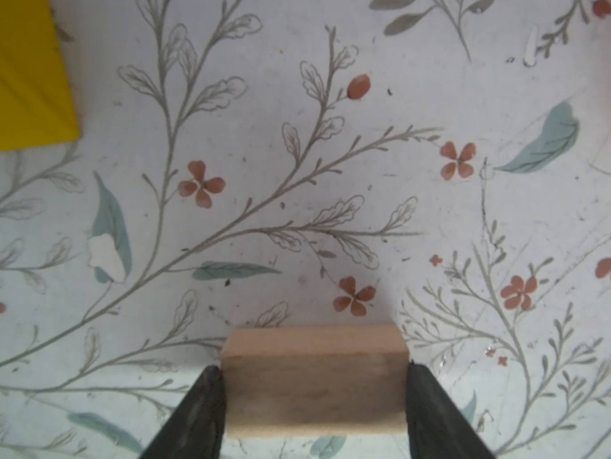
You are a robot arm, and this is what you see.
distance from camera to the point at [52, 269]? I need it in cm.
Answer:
10.8 centimetres
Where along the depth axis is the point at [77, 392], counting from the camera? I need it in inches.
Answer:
4.7 inches
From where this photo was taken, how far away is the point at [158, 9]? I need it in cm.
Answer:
8.8 centimetres
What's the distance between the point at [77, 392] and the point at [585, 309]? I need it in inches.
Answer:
7.4 inches
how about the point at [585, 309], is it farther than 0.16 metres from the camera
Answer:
No
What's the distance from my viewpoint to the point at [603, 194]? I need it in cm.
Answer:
9.5 centimetres
